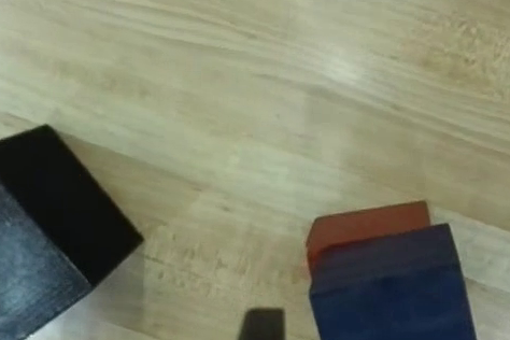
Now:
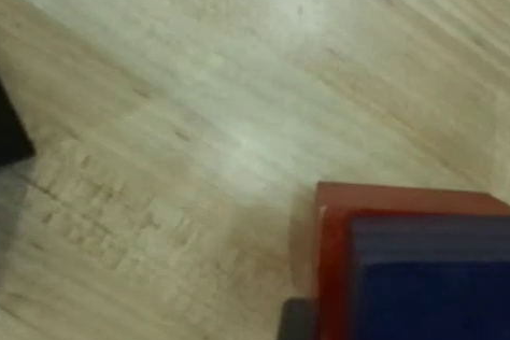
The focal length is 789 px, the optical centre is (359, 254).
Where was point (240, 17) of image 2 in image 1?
[242, 129]
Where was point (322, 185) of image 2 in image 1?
[317, 220]
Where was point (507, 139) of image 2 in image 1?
[430, 163]
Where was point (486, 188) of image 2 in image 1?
[423, 196]
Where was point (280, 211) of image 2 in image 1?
[297, 240]
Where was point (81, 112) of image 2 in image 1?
[163, 209]
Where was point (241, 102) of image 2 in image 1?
[256, 180]
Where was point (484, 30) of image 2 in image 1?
[396, 98]
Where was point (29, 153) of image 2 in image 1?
[141, 240]
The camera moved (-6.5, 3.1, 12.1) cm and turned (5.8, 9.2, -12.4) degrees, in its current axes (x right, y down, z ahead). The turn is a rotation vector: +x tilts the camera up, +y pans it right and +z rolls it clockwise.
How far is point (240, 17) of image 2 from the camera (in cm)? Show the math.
In image 1: (242, 129)
Lens distortion: small
Without the rotation = (242, 129) rotated by (-5.8, -9.2, 12.4) degrees = (134, 170)
Shift in y = 170 − 17 = 153 px
Pixels from centre = 170 − 254 = -84 px
Depth = (focal length × move down − pixels from centre × move ahead) / shift = (789 × 3.1 − (-84) × 12.1) / 153 = (2445.9 − (-1016.4)) / 153 = 3462.3 / 153 = 22.6 cm
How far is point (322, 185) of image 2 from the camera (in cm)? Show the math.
In image 1: (317, 220)
Lens distortion: small
Without the rotation = (317, 220) rotated by (-5.8, -9.2, 12.4) degrees = (188, 277)
Shift in x = 188 − 322 = -134 px
Pixels from centre = 188 − 359 = -171 px
Depth = (focal length × move right − pixels from centre × move ahead) / shift = (789 × (-6.5) − (-171) × 12.1) / (-134) = (-5128.5 − (-2069.1)) / (-134) = -3059.4 / (-134) = 22.8 cm
